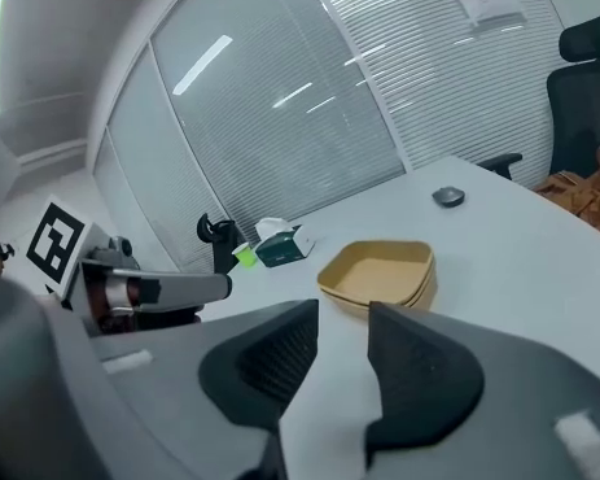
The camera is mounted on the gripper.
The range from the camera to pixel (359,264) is 346 millimeters.
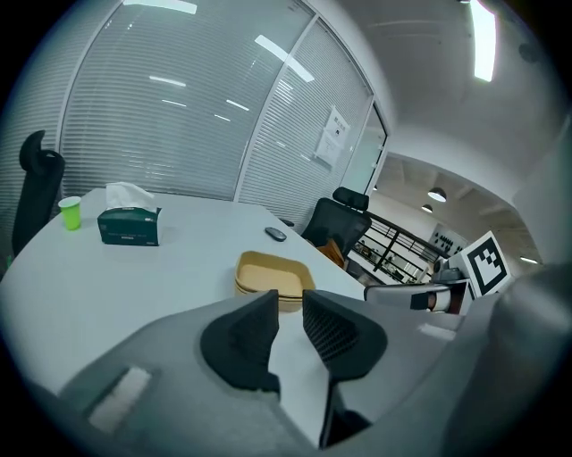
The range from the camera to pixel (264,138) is 734 millimeters.
